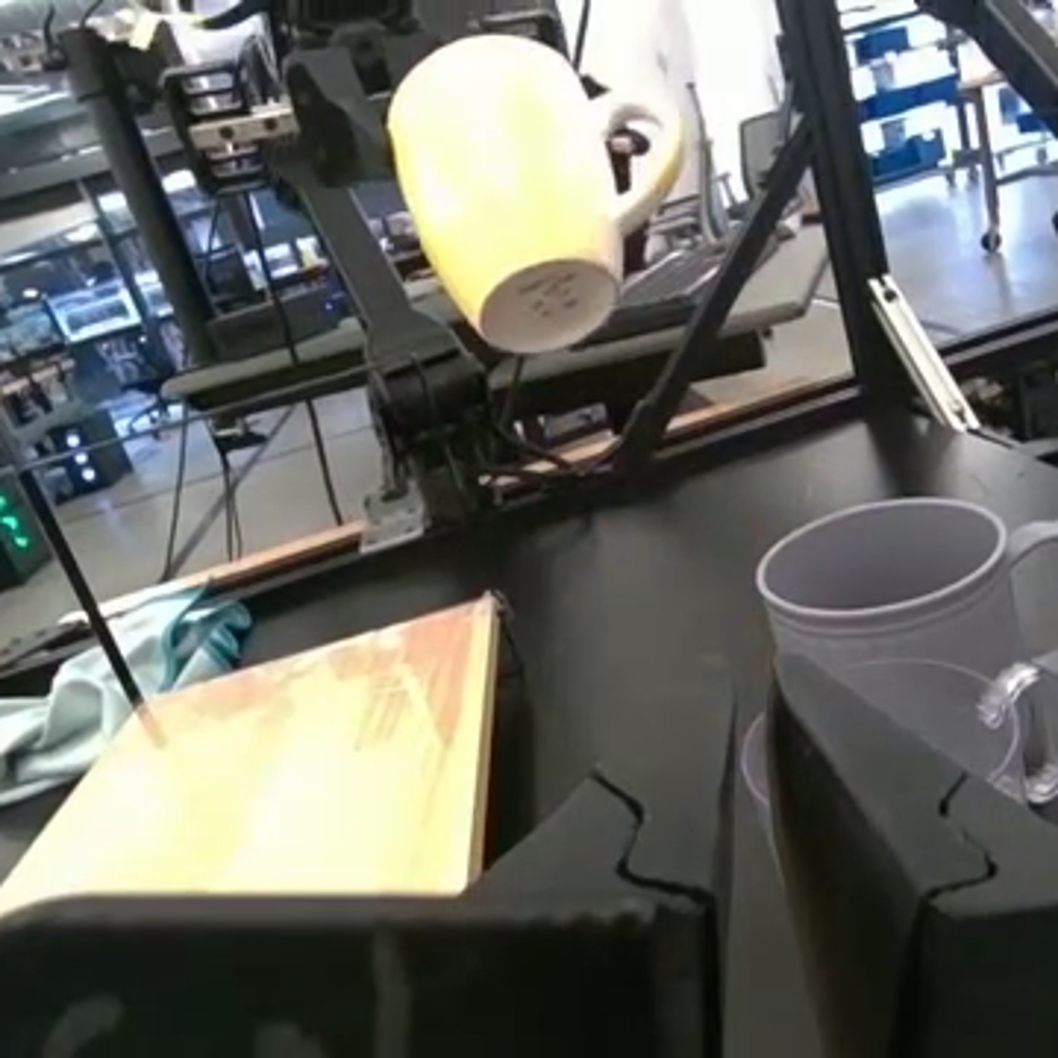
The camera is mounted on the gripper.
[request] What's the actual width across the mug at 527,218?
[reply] ~104mm
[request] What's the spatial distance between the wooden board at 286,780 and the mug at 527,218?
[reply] ~250mm
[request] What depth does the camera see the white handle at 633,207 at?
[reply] ~378mm
